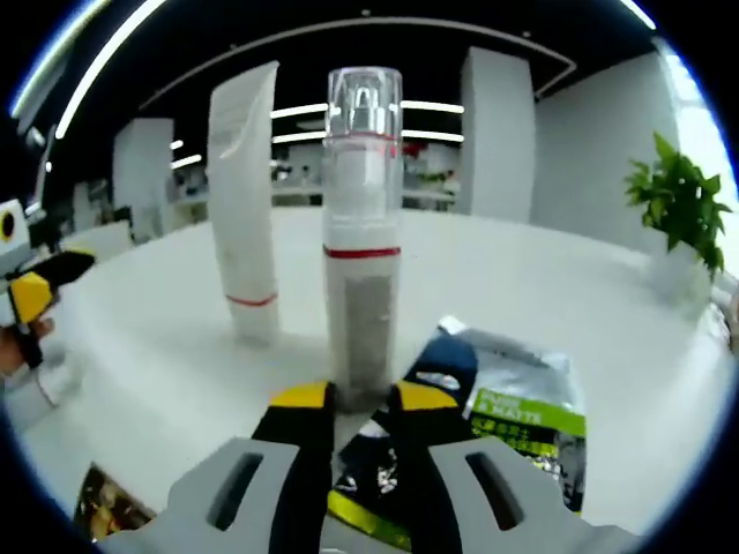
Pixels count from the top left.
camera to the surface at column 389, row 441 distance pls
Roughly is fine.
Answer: Approximately 0.09 m.
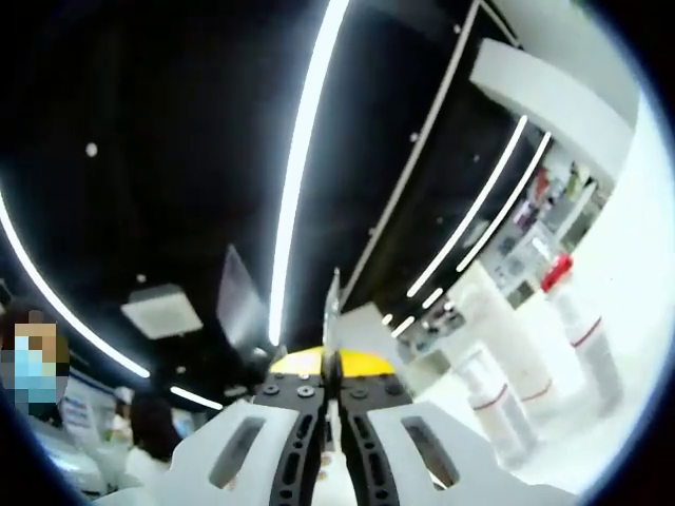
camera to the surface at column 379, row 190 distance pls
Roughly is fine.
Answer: Approximately 2.94 m.
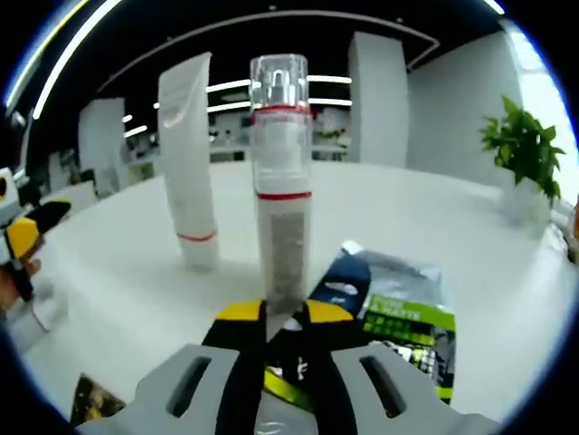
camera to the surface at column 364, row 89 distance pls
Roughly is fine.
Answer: Approximately 1.94 m.
